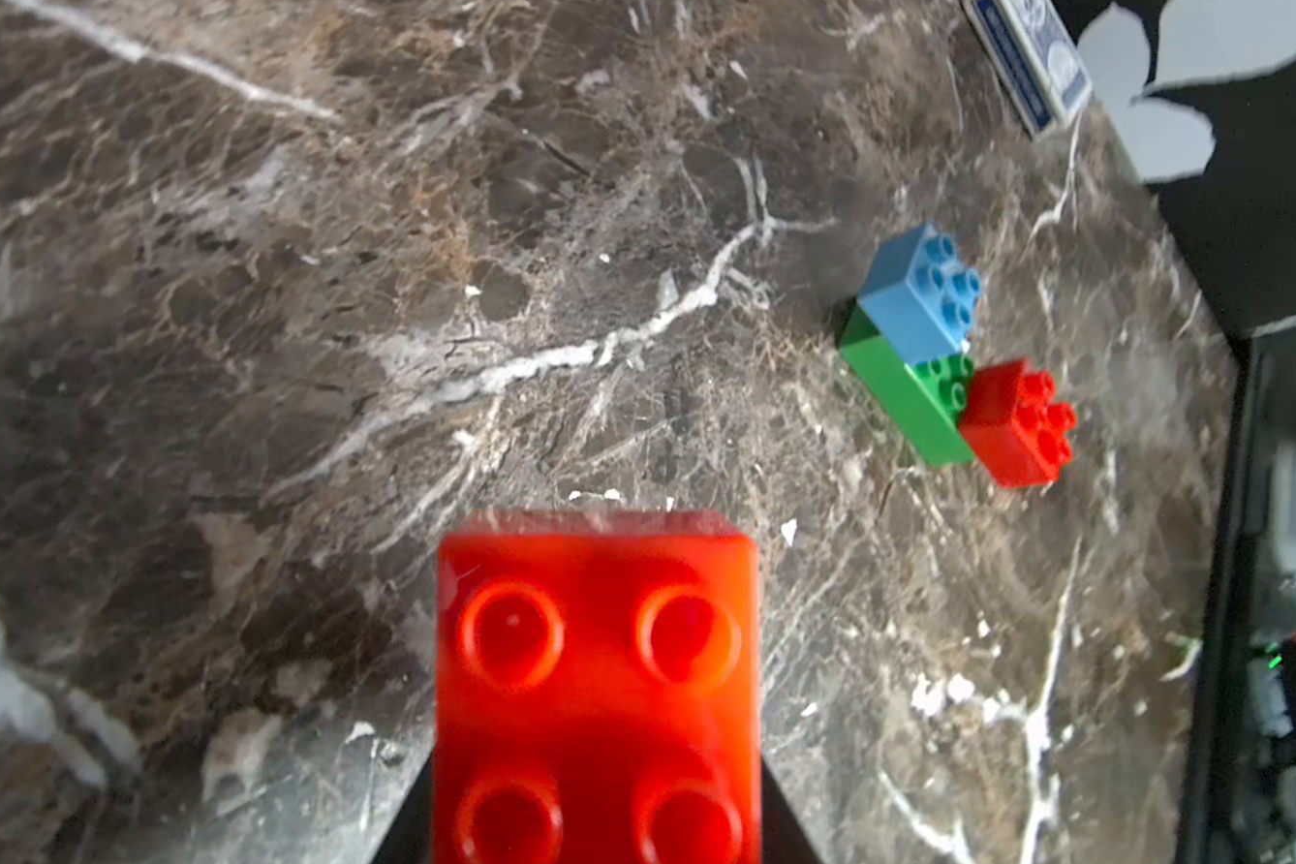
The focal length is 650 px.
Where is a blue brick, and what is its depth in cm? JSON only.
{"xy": [919, 293], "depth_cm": 21.8}
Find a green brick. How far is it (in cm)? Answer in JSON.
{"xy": [919, 393], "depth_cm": 24.2}
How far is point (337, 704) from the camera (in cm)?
13.5
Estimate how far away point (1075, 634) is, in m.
0.296
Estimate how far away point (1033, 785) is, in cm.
25.6
